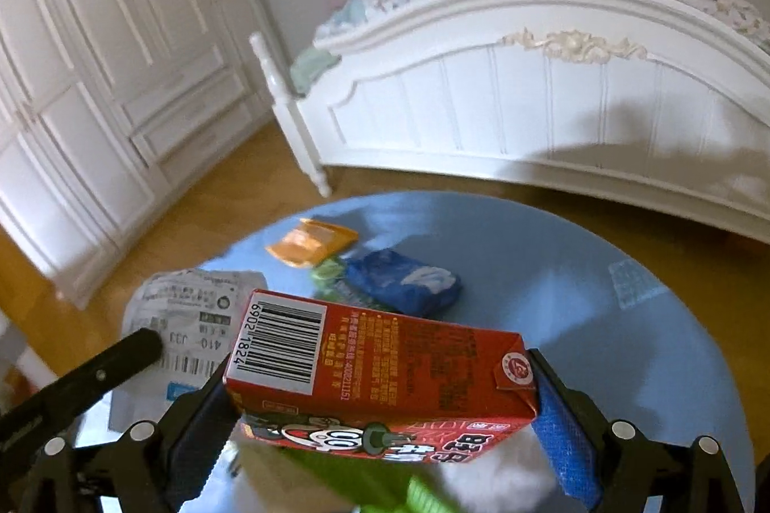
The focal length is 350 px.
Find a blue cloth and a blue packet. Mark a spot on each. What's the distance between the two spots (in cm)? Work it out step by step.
Blue cloth: at (535, 274), depth ≈ 23.0 cm
Blue packet: at (415, 287), depth ≈ 22.4 cm
Gap in the image plane ≈ 8.7 cm
Depth gap = 23.0 − 22.4 = 0.6 cm
Distance = √(gap in the image plane² + depth gap²) = √(8.7² + 0.6²) = 8.7 cm
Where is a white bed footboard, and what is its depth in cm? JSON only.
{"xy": [595, 87], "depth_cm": 58.9}
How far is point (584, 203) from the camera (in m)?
0.969
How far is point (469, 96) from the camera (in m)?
0.785
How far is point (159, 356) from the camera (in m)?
0.144
